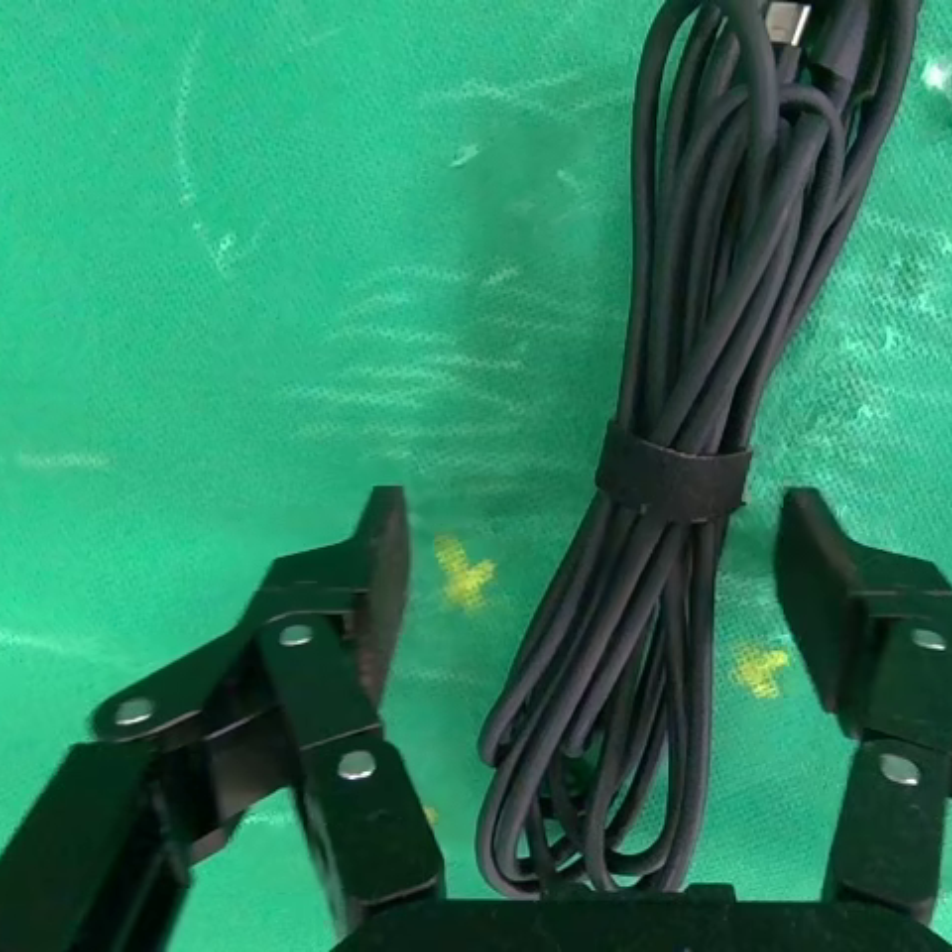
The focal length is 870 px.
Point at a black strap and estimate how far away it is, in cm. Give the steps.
Location: (671, 484)
Edge pixels: (599, 463), (742, 493)
Size in pixels = sqrt((742 - 599)**2 + (493 - 463)**2) = 146 px
Physical size ~ 2.6 cm
Depth = focal length * physical size / size in pixels = 870 * 2.6 / 146 = 15.5 cm
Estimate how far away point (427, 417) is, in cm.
17.0
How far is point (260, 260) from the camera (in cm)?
16.3
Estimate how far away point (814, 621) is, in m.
0.14
